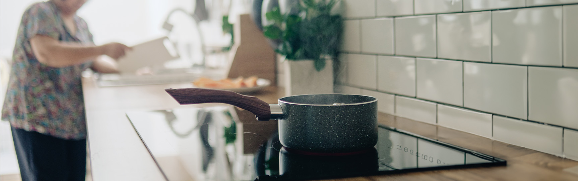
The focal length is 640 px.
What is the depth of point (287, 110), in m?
1.03
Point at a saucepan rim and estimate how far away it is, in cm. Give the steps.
Position in the image: (326, 105)
Opposite edges: (278, 101), (376, 99)
Span in the image = sqrt((376 - 278)^2 + (101 - 99)^2) = 98 px
Physical span: about 16.2 cm
Distance from the camera = focal length * physical span / span in the image = 640 * 16.2 / 98 = 105.8 cm
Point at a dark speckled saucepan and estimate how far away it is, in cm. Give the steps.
Position in the image: (305, 117)
Opposite edges: (165, 89), (376, 131)
Span in the image = sqrt((376 - 165)^2 + (131 - 89)^2) = 215 px
Physical span: about 34.1 cm
Distance from the camera = focal length * physical span / span in the image = 640 * 34.1 / 215 = 101.5 cm
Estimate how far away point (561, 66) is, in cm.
103.6
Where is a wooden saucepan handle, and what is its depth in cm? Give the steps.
Position in the image: (221, 98)
Opposite edges: (165, 89), (270, 109)
Span in the image = sqrt((270 - 165)^2 + (109 - 89)^2) = 107 px
Physical span: about 17.2 cm
Distance from the camera = focal length * physical span / span in the image = 640 * 17.2 / 107 = 102.9 cm
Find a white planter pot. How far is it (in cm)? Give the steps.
Position in the image: (307, 77)
Opposite edges: (284, 76), (332, 79)
Span in the image = sqrt((332 - 284)^2 + (79 - 76)^2) = 48 px
Physical span: about 12.3 cm
Distance from the camera = focal length * physical span / span in the image = 640 * 12.3 / 48 = 164.0 cm
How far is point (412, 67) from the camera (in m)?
1.36
